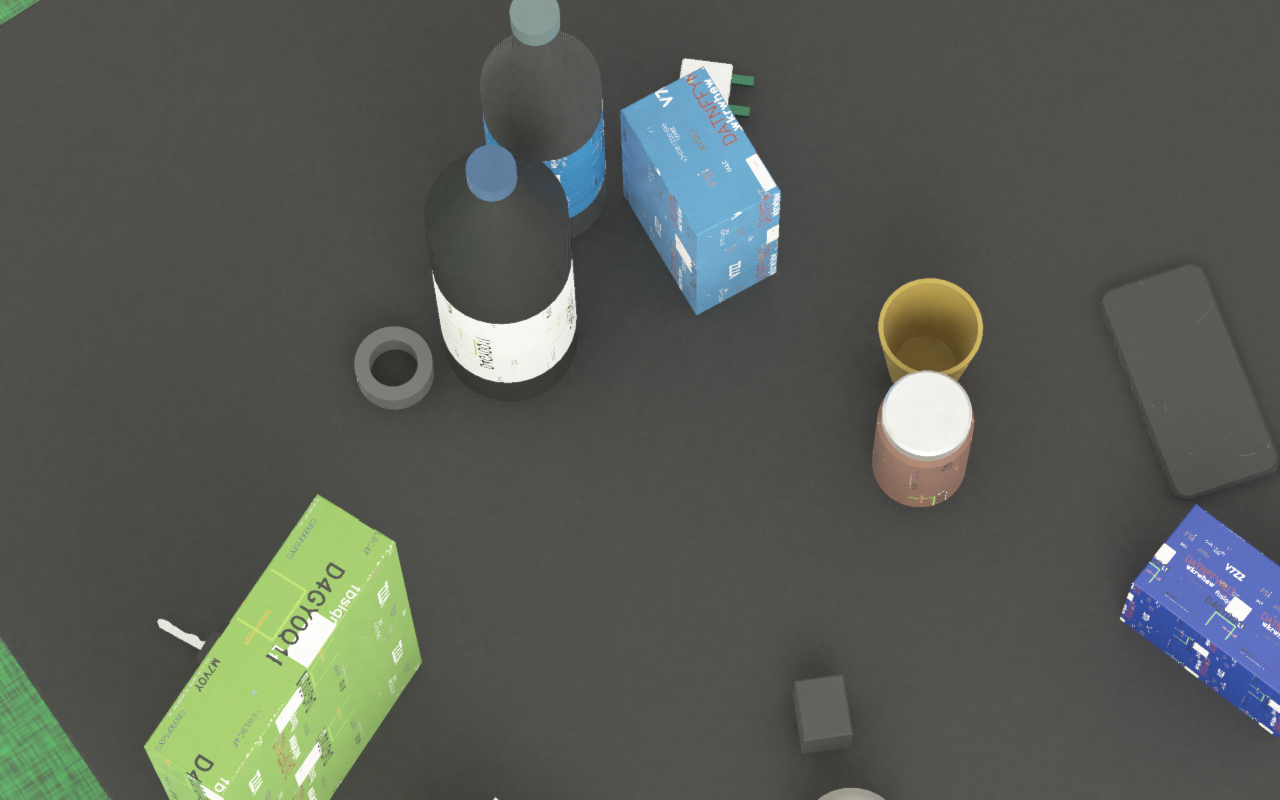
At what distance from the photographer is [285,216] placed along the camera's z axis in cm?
297.9

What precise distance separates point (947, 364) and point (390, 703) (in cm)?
42.7

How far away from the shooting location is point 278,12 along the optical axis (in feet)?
9.924

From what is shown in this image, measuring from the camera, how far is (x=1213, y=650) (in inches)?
110.39

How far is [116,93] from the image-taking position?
3008mm

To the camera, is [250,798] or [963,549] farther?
[963,549]

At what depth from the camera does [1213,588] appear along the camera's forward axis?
9.197 ft

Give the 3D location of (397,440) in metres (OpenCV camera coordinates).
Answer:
(-0.158, 0.026, 2.930)

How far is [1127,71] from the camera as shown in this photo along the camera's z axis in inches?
118.32

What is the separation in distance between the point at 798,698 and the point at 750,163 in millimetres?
339

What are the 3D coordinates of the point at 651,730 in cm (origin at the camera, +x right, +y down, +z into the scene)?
(0.7, 21.1, 286.8)

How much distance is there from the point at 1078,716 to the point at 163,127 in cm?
72.3

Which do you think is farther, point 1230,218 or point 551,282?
point 1230,218

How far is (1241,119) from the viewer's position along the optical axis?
2994 millimetres

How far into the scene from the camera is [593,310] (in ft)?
9.701

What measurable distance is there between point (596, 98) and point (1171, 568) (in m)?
0.464
